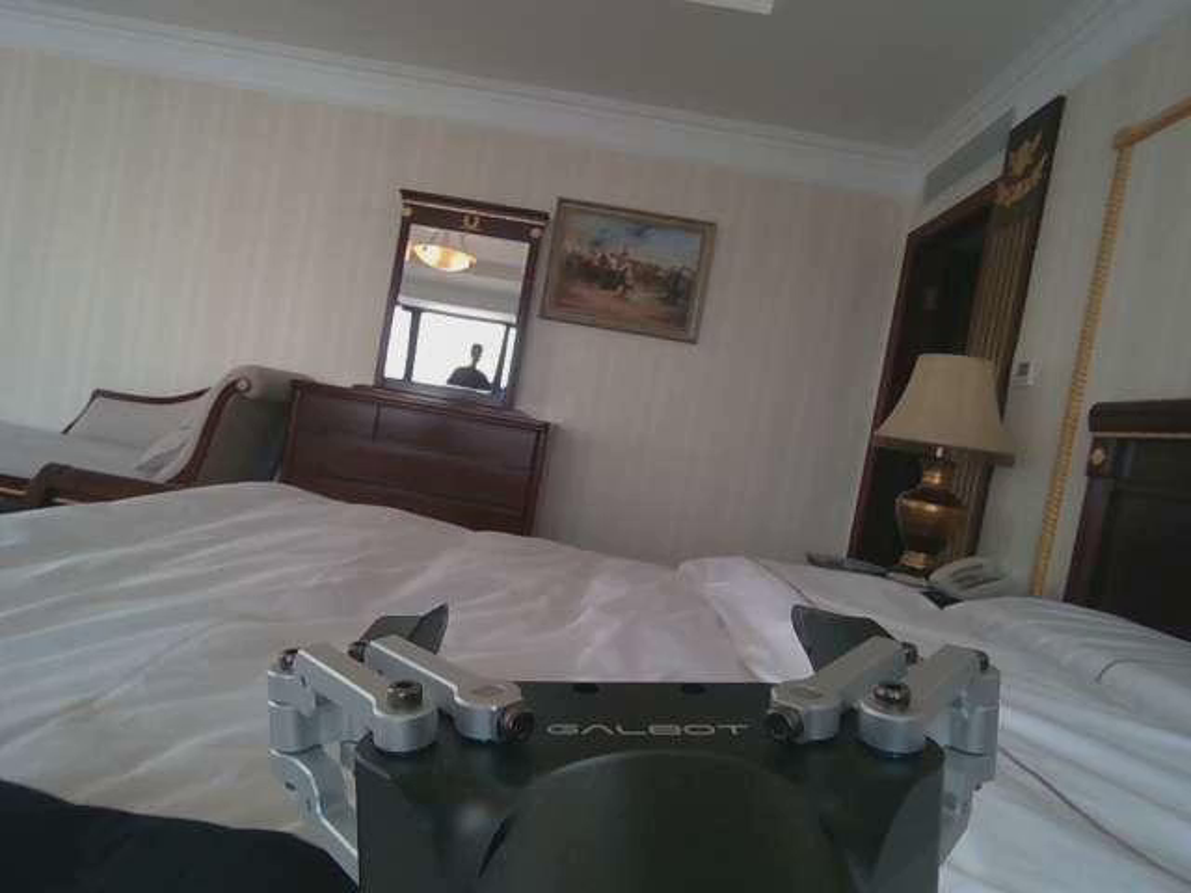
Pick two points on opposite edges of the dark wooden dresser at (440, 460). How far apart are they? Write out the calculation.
Real size ≈ 113.7 cm
Edge pixels: (288, 435), (540, 477)
Size in the image = √((540 - 288)² + (477 - 435)²) = 255 px
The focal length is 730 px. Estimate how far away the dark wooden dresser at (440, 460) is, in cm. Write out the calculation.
Distance from the camera = focal length · real size / size in the image = 730 · 113.7 / 255 = 325.5 cm
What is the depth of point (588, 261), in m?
3.66
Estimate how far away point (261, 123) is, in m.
3.67
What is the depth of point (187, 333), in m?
3.72
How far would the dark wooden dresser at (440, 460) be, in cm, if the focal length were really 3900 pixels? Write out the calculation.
Distance from the camera = focal length · real size / size in the image = 3900 · 113.7 / 255 = 1738.9 cm
